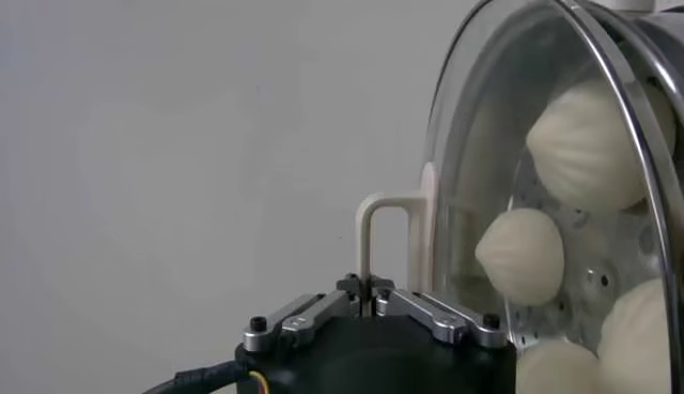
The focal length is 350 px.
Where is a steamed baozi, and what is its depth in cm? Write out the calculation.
Location: (518, 251)
Opposite edges: (501, 216), (550, 300)
Size in the image = sqrt((550 - 501)^2 + (300 - 216)^2) = 97 px
Actual size ≈ 7.4 cm
Depth = focal length * actual size / size in the image = 350 * 7.4 / 97 = 26.7 cm
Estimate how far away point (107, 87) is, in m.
0.557
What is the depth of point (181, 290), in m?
0.594
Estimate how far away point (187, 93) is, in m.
0.552
